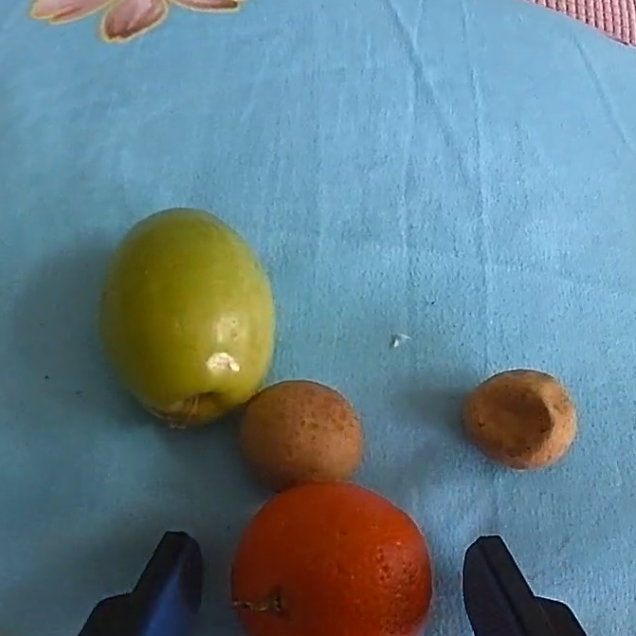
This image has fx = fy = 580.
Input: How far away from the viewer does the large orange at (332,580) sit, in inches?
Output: 3.8 in
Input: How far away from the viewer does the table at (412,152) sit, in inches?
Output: 6.8 in
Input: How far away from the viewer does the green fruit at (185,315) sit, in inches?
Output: 4.4 in
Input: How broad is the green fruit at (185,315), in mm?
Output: 38 mm
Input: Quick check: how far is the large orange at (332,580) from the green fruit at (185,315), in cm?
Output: 5.8 cm
